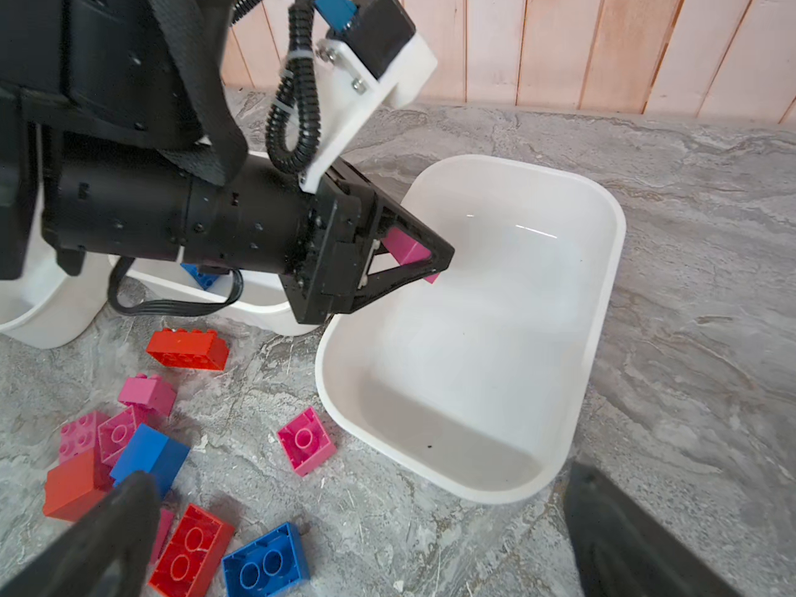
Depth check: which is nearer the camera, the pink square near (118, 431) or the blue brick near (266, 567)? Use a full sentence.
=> Looking at the pink square near (118, 431) and the blue brick near (266, 567), what sits nearer the lens is the blue brick.
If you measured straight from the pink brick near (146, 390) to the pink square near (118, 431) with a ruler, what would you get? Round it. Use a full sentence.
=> The distance separating the pink brick near (146, 390) and the pink square near (118, 431) is roughly 0.04 m.
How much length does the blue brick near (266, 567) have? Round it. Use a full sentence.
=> The true length of the blue brick near (266, 567), not its pixel size, is 0.05 m.
